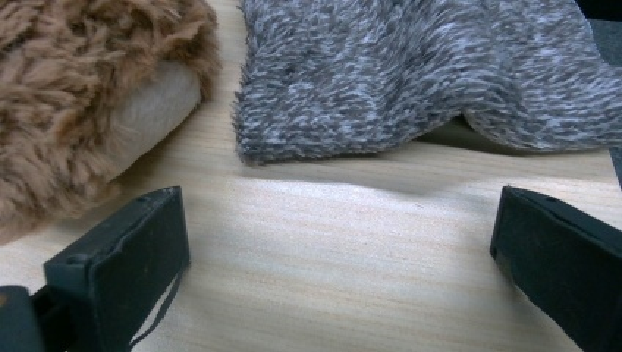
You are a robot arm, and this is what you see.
1. Looking at this photo, what's the depth of the cloth near <410, 72>? [millimetres]
97
2. Can you tell me whether the surface at <338, 250> or the surface at <454, 119> is closer to the camera?
surface at <338, 250>
3. Tell me if the surface at <60, 60> is beyond 45 millimeters from the camera. True or false?
true
